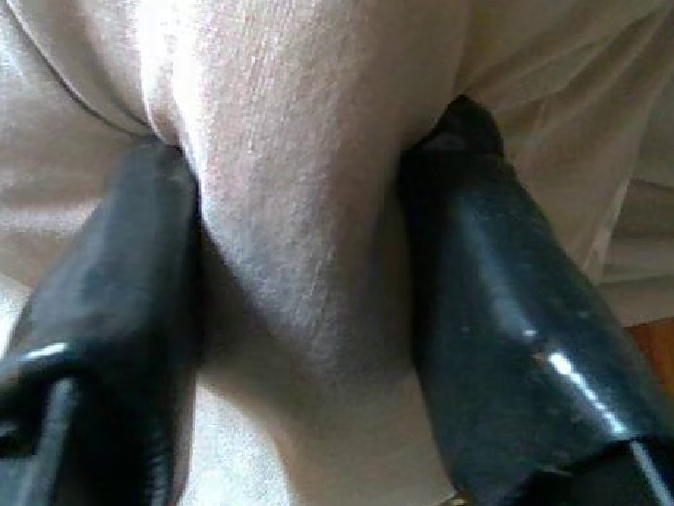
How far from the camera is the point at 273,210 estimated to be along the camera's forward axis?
0.06 m

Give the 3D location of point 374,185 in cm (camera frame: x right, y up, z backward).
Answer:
(0.4, 0.8, -6.6)

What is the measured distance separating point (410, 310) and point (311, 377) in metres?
0.01

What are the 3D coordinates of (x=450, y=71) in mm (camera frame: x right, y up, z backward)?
(13, 21, -68)

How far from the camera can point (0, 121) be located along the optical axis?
0.260 feet

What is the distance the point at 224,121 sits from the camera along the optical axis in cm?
6.2

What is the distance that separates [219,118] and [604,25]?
63mm

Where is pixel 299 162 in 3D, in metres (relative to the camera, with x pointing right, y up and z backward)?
(-0.004, 0.010, -0.062)

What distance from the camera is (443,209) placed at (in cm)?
6.4

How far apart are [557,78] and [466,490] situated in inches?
2.50

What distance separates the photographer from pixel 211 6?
59 millimetres

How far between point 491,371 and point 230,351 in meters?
0.03

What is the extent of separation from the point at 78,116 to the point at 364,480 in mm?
72

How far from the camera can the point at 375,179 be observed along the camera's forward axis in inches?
2.58

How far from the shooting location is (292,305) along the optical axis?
69 millimetres

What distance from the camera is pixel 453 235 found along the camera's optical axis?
0.06m

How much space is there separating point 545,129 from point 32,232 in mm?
93

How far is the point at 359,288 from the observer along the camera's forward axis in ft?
0.23
